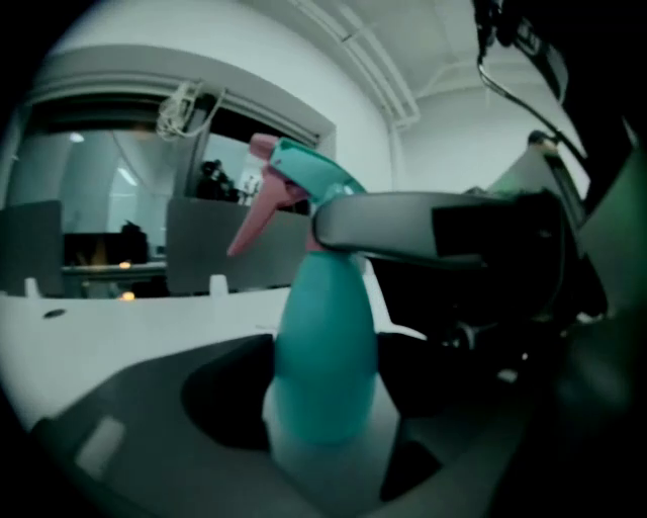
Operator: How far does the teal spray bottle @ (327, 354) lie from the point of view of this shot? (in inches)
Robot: 2.6
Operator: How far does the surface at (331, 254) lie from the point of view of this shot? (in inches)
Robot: 3.8
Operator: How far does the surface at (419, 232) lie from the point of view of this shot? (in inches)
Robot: 2.4
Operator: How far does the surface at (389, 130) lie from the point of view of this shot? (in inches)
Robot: 62.1
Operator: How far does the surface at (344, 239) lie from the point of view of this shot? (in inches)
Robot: 3.2
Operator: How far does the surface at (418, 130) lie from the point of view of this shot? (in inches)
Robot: 60.0
